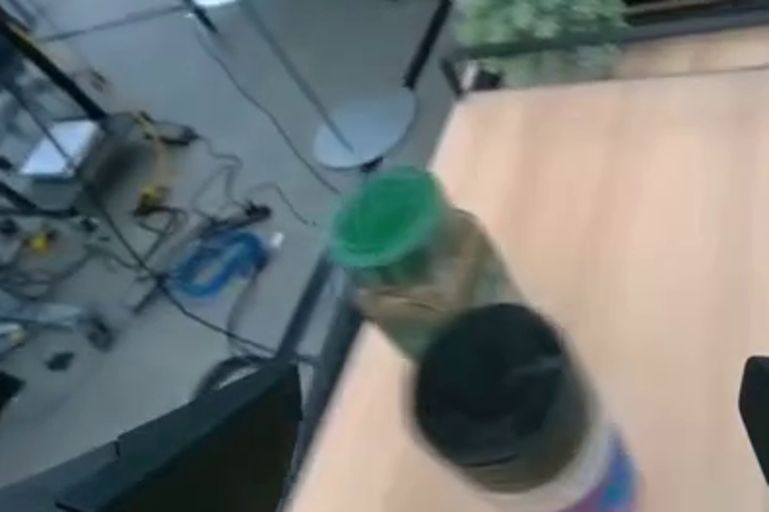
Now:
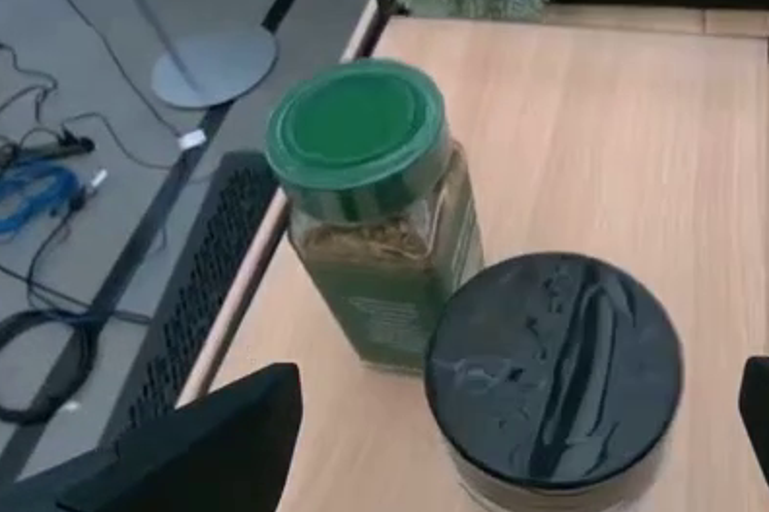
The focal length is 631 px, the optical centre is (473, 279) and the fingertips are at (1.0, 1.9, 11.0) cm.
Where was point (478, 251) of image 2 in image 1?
[512, 295]
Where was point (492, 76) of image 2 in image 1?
[545, 140]
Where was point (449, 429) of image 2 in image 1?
[433, 436]
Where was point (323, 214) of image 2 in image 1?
[370, 284]
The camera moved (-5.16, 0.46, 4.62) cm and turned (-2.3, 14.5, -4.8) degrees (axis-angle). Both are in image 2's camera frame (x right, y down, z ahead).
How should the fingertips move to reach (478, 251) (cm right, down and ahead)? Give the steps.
Match in image 1: (512, 295)
Lens distortion: small
Without the rotation = (512, 295) rotated by (2.3, -14.5, 4.8) degrees = (351, 266)
Shift in x = 351 − 478 = -127 px
Pixels from centre = 351 − 473 = -122 px
Depth = (focal length × move right − pixels from centre × move ahead) / shift = (631 × (-5.16) − (-122) × 4.62) / (-127) = (-3255.96 − (-563.64)) / (-127) = -2692.32 / (-127) = 21.2 cm
Right of the camera = (x − centre x) × depth / focal length = (478 − 473) × 21.2 / 631 = 0.2 cm
Down from the camera = (y − centre y) × depth / focal length = (251 − 279) × 21.2 / 631 = -0.9 cm
From the fingertips = (right, down, depth) − fingertips = (0.2, -0.9, 21.2) − (1.0, 1.9, 11.0) = (-0.8, -2.8, 10.2) cm
Between the fingers? no
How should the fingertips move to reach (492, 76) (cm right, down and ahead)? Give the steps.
Match in image 1: (545, 140)
Lens distortion: small
Without the rotation = (545, 140) rotated by (2.3, -14.5, 4.8) degrees = (397, 113)
Shift in x = 397 − 492 = -95 px
Pixels from centre = 397 − 473 = -76 px
Depth = (focal length × move right − pixels from centre × move ahead) / shift = (631 × (-5.16) − (-76) × 4.62) / (-95) = (-3255.96 − (-351.12)) / (-95) = -2904.84 / (-95) = 30.6 cm
Right of the camera = (x − centre x) × depth / focal length = (492 − 473) × 30.6 / 631 = 0.9 cm
Down from the camera = (y − centre y) × depth / focal length = (76 − 279) × 30.6 / 631 = -9.8 cm
From the fingertips = (right, down, depth) − fingertips = (0.9, -9.8, 30.6) − (1.0, 1.9, 11.0) = (-0.1, -11.7, 19.6) cm
Between the fingers? no
